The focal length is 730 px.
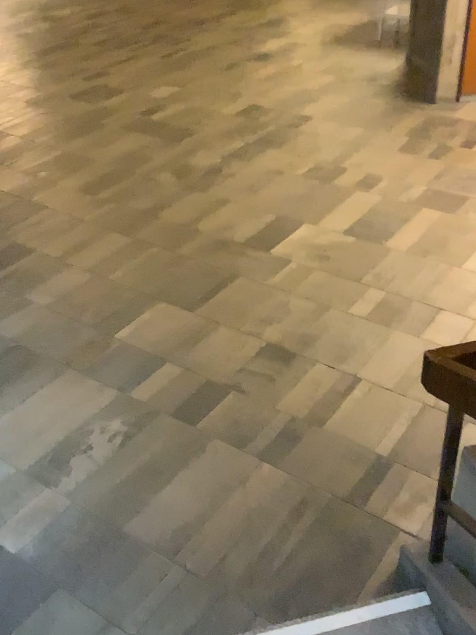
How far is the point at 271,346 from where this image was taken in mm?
3783

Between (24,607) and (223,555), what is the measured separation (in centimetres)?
73

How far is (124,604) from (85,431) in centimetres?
93

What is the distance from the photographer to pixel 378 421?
10.8 feet

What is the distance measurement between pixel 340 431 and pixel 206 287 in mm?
1385

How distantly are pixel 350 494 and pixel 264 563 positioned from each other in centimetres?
48

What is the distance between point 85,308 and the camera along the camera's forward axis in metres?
4.15

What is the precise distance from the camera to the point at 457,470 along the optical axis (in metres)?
2.38

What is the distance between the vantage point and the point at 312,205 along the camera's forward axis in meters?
4.96

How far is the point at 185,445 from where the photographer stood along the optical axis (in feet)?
10.6

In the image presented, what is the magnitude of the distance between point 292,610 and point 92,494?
3.23 feet

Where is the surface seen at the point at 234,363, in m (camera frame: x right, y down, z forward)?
(-0.02, 0.23, 3.69)

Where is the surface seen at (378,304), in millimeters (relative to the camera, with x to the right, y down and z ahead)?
(778, -70, 4022)

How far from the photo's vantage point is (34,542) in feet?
9.32

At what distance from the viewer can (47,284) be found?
437 centimetres

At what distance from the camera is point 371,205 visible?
16.2 ft

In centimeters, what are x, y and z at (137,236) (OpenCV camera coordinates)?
(-65, -53, 479)
